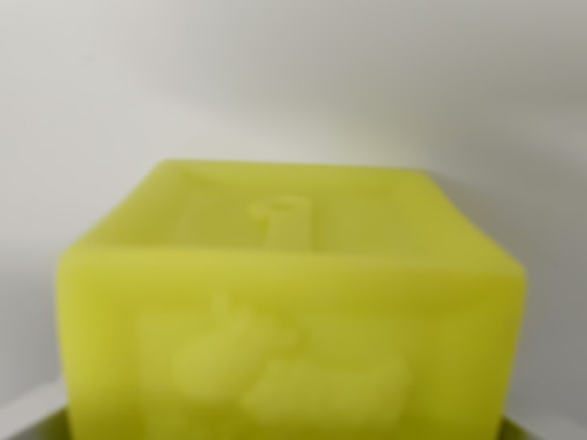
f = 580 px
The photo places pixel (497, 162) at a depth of 0.11m.
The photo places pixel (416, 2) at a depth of 0.10m.
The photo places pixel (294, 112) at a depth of 0.11m.
